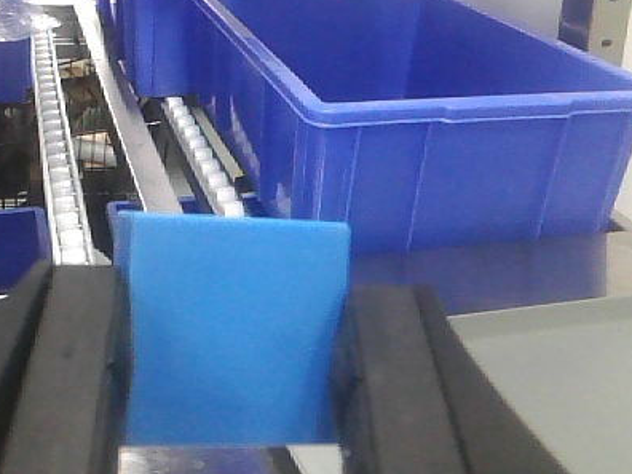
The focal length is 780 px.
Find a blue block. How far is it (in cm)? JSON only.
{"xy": [227, 307], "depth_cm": 11.4}
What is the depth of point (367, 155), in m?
0.662
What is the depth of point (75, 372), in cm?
9.3
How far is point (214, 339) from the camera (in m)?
0.115
